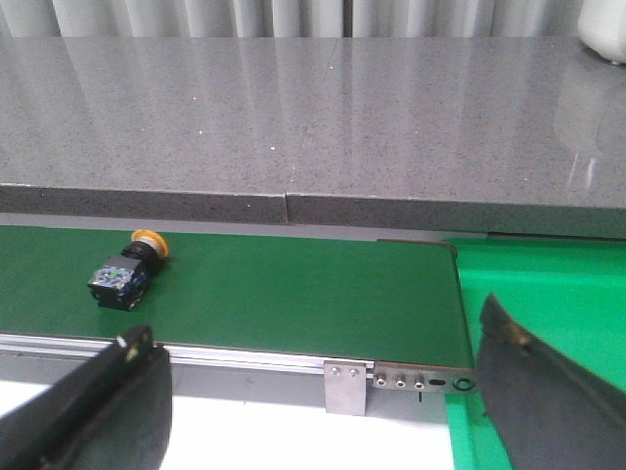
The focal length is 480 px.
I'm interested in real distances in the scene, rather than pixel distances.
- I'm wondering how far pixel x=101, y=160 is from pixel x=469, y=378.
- 49.4 centimeters
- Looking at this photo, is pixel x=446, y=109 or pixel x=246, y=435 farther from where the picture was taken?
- pixel x=446, y=109
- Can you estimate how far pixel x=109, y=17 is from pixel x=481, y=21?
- 81.6 centimeters
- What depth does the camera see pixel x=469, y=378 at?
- 36.7 centimeters
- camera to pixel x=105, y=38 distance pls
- 107.3 centimeters
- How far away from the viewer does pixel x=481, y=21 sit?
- 101.2 centimeters
